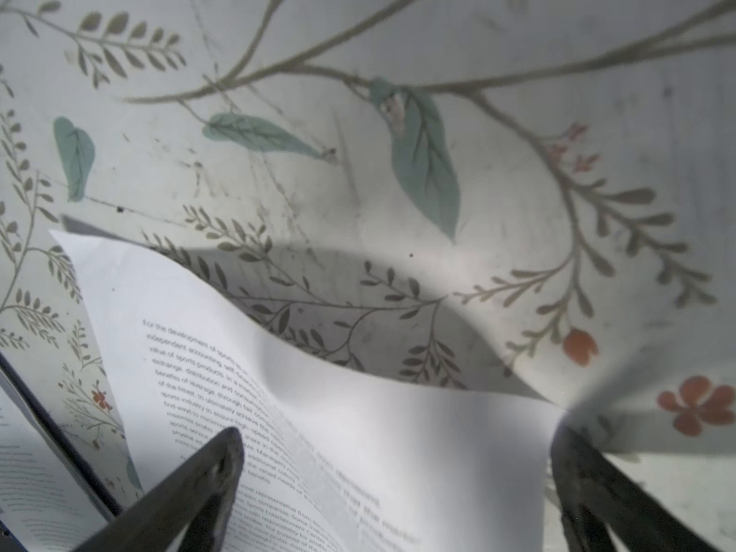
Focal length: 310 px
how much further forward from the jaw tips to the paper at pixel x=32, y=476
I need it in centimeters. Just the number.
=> 9.0
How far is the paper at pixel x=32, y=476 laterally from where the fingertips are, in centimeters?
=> left 28.9
